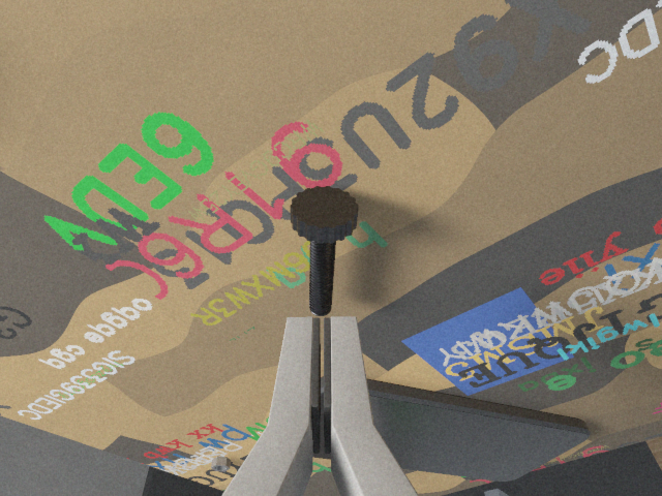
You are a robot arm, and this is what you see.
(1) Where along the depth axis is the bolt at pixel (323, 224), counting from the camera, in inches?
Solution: Approx. 4.7 in
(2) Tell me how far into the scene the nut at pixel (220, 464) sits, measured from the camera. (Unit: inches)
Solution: Approx. 10.3 in
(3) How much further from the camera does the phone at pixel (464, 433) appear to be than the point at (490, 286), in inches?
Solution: Approx. 2.7 in
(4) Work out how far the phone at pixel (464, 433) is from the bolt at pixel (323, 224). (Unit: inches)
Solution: Approx. 6.7 in
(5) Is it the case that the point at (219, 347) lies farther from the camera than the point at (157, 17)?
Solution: Yes
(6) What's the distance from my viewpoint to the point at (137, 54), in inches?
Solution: Approx. 4.1 in
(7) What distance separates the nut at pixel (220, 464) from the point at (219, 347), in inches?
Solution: Approx. 4.5 in
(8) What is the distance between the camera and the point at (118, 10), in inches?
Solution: Approx. 3.9 in
